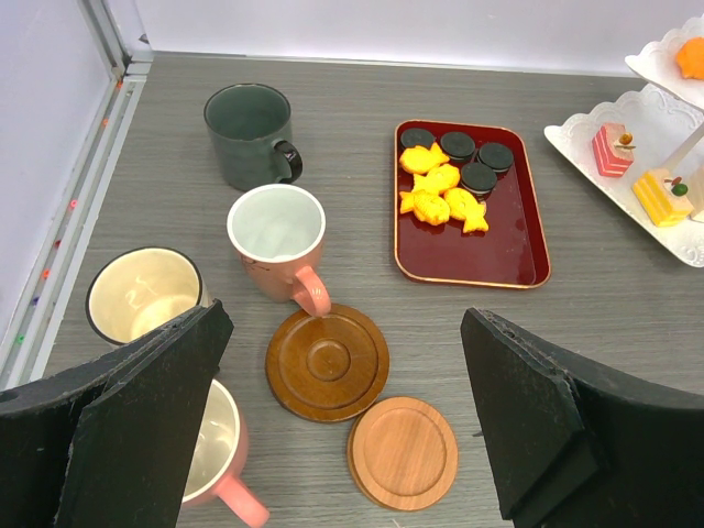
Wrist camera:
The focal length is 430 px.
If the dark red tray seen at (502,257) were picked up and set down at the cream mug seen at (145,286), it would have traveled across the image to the left.
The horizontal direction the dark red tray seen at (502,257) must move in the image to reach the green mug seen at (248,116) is left.
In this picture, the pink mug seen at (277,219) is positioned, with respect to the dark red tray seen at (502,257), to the left.
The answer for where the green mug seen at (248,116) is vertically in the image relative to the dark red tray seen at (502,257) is up.
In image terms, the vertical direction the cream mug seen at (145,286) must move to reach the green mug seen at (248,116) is up.
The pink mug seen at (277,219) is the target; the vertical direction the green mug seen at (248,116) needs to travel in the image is down.
